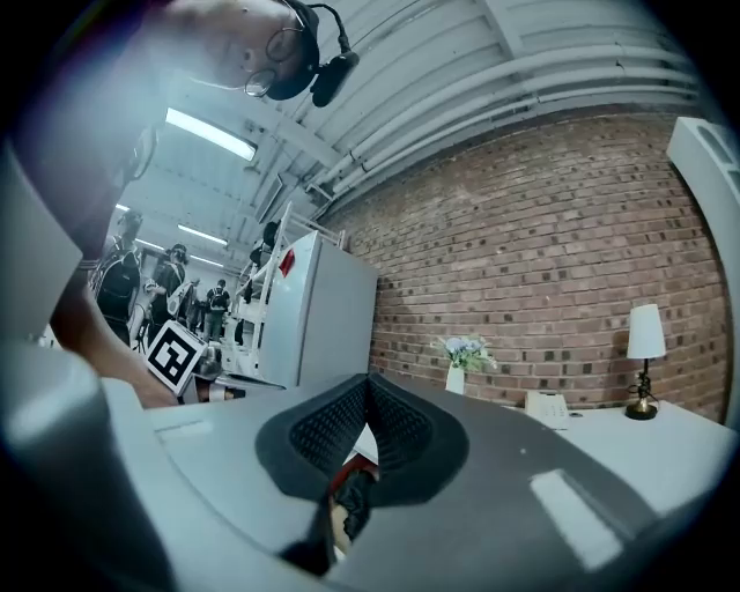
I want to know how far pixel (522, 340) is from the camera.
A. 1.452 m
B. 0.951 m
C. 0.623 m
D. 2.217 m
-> C
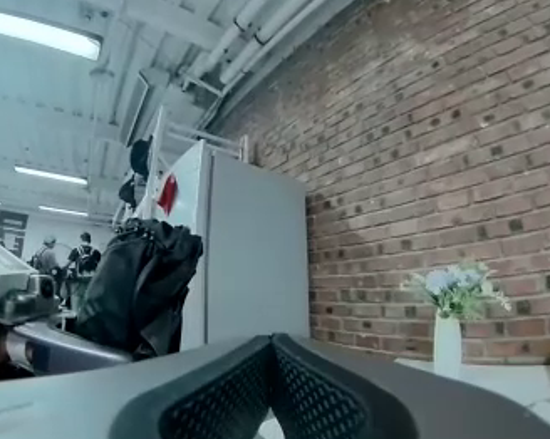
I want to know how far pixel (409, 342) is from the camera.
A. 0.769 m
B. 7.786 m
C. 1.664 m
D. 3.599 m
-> A
